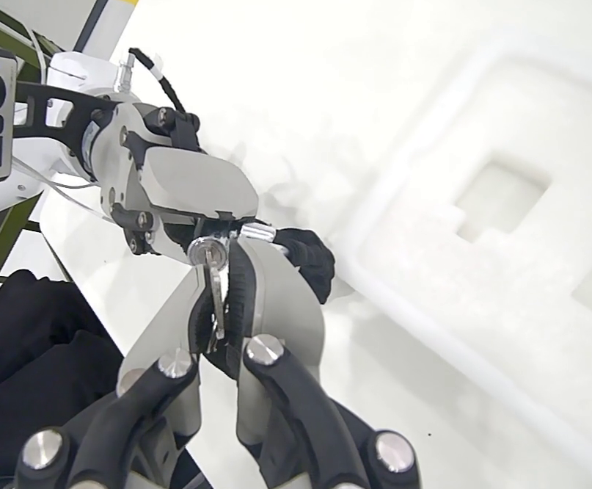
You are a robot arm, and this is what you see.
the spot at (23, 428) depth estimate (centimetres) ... 57.2
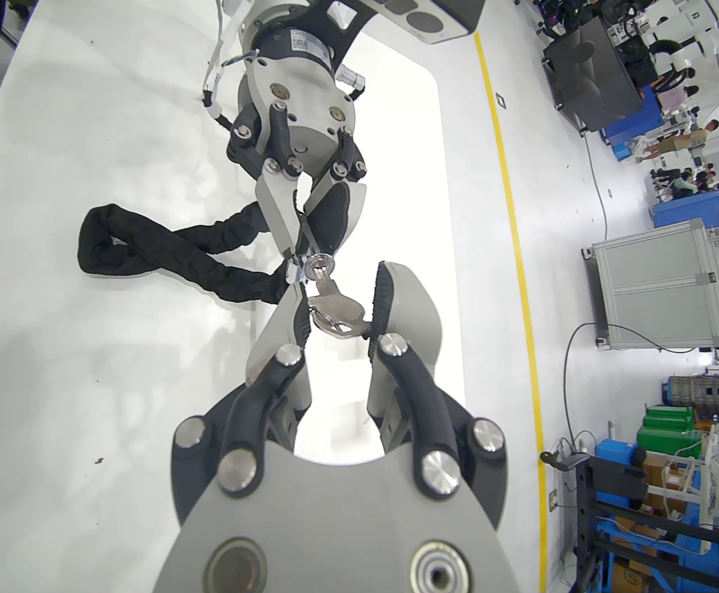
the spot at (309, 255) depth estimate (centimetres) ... 15.6
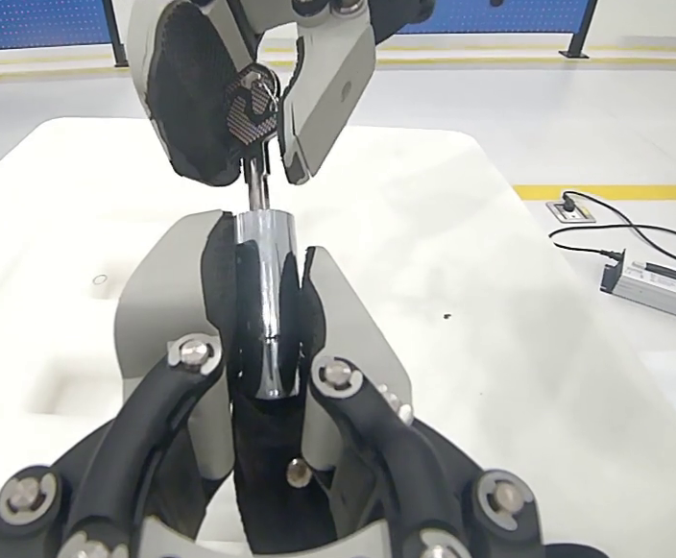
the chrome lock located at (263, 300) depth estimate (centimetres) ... 11.0
